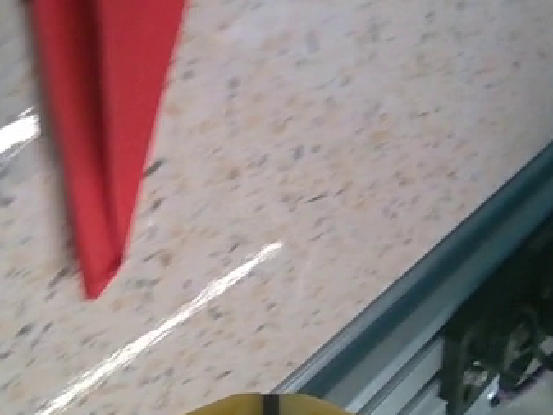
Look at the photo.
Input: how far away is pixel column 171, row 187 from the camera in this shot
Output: About 14.6 centimeters.
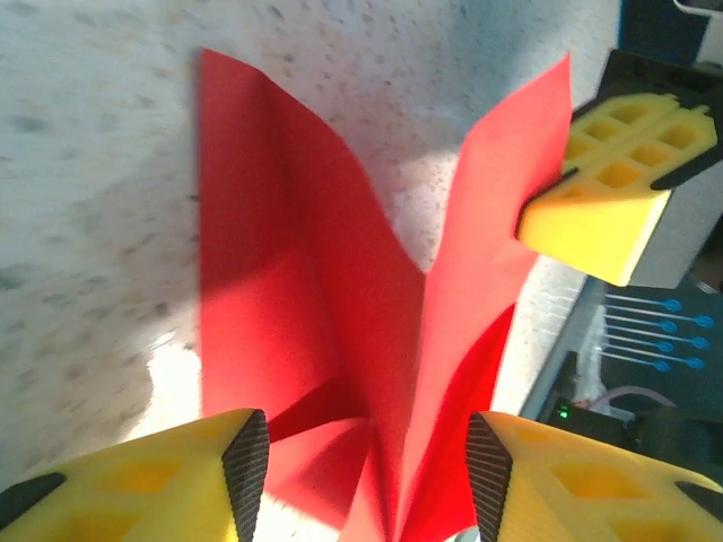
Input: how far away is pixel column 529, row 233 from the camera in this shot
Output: About 14.0 centimeters.
